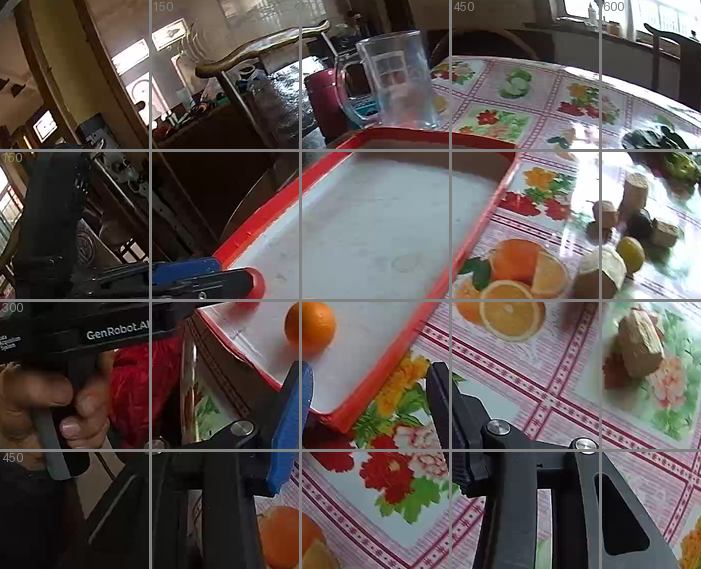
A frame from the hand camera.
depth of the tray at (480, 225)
204 mm
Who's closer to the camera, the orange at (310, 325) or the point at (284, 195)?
the orange at (310, 325)
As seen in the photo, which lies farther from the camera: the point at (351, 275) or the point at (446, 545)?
the point at (351, 275)
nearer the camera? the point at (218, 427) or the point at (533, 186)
the point at (218, 427)
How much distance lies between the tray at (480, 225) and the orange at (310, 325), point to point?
136 mm
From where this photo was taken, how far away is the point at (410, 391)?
171 mm
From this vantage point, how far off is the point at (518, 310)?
181 mm
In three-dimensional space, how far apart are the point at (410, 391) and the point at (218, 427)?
138 mm
